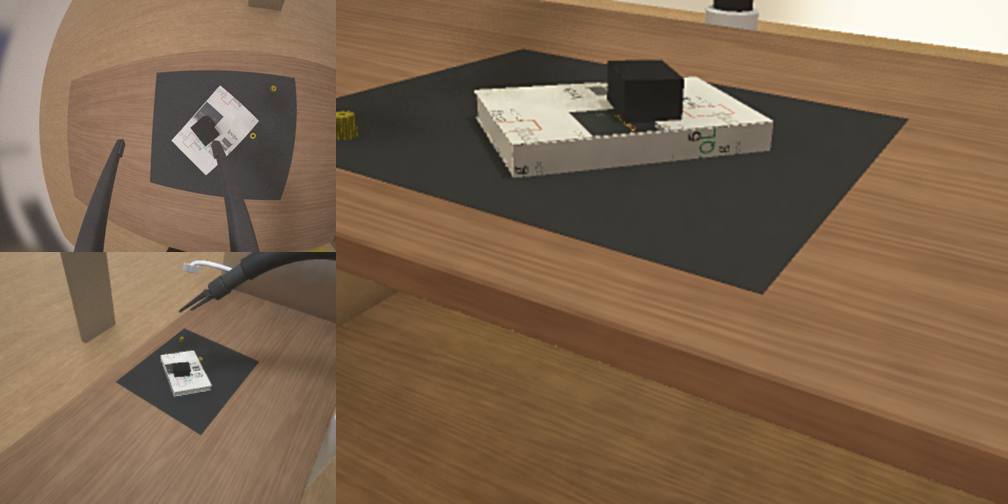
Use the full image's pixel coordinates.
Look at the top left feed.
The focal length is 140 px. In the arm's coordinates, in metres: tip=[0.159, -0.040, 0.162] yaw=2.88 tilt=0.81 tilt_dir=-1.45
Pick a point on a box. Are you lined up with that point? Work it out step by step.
Box: at (205, 130)
Spot straight below the gripper: (203, 129)
Offset right in the image ≈ 0.004 m
Offset up in the image ≈ -0.002 m
Image right, in the arm's axes = (cos(yaw), sin(yaw)) = (cos(2.88), sin(2.88)) = (-0.966, 0.259)
Image up, in the arm's axes = (-sin(yaw), cos(yaw)) = (-0.259, -0.966)
Move = offset right × image right + offset up × image up = 0.004 × (-0.966, 0.259) + (-0.002) × (-0.259, -0.966) = (-0.003, 0.003) m
New position = tip + move = (0.159, -0.040) + (-0.003, 0.003) = (0.156, -0.037) m
Distance to move = √((-0.003)² + 0.003²) = 0.004 m
Lined up (within 0.02 m)? 0.004 < 0.02, so yes
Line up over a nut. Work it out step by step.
Nut: at (254, 136)
Spot straight below the gripper: (203, 129)
Offset right in the image ≈ 0.154 m
Offset up in the image ≈ -0.021 m
Image right, in the arm's axes = (cos(yaw), sin(yaw)) = (cos(2.88), sin(2.88)) = (-0.966, 0.259)
Image up, in the arm's axes = (-sin(yaw), cos(yaw)) = (-0.259, -0.966)
Move = offset right × image right + offset up × image up = 0.154 × (-0.966, 0.259) + (-0.021) × (-0.259, -0.966) = (-0.143, 0.060) m
New position = tip + move = (0.159, -0.040) + (-0.143, 0.060) = (0.016, 0.020) m
Distance to move = √((-0.143)² + 0.060²) = 0.155 m
Lined up to begin with (within 0.02 m)? 0.155 ≥ 0.02, so no
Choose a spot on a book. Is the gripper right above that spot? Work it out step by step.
Book: at (224, 122)
Spot straight below the gripper: (203, 129)
Offset right in the image ≈ 0.057 m
Offset up in the image ≈ 0.022 m
Image right, in the arm's axes = (cos(yaw), sin(yaw)) = (cos(2.88), sin(2.88)) = (-0.966, 0.259)
Image up, in the arm's axes = (-sin(yaw), cos(yaw)) = (-0.259, -0.966)
Move = offset right × image right + offset up × image up = 0.057 × (-0.966, 0.259) + 0.022 × (-0.259, -0.966) = (-0.061, -0.006) m
New position = tip + move = (0.159, -0.040) + (-0.061, -0.006) = (0.098, -0.046) m
Distance to move = √((-0.061)² + (-0.006)²) = 0.061 m
Lined up (within 0.02 m)? 0.061 ≥ 0.02, so no
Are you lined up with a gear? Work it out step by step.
Gear: at (272, 88)
Spot straight below the gripper: (203, 129)
Offset right in the image ≈ 0.219 m
Offset up in the image ≈ 0.126 m
Image right, in the arm's axes = (cos(yaw), sin(yaw)) = (cos(2.88), sin(2.88)) = (-0.966, 0.259)
Image up, in the arm's axes = (-sin(yaw), cos(yaw)) = (-0.259, -0.966)
Move = offset right × image right + offset up × image up = 0.219 × (-0.966, 0.259) + 0.126 × (-0.259, -0.966) = (-0.244, -0.065) m
New position = tip + move = (0.159, -0.040) + (-0.244, -0.065) = (-0.085, -0.105) m
Distance to move = √((-0.244)² + (-0.065)²) = 0.253 m
Lined up (within 0.02 m)? 0.253 ≥ 0.02, so no
